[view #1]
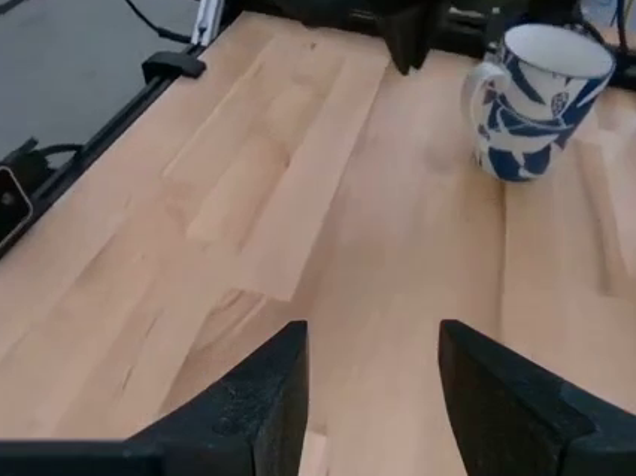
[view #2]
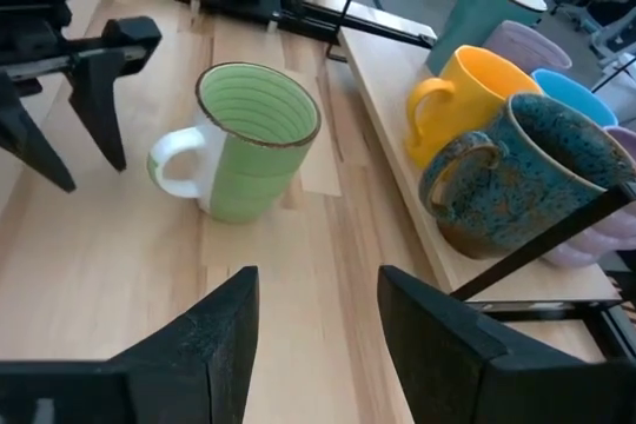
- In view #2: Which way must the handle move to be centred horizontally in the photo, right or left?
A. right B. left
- A. right
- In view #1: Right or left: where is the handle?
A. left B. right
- B. right
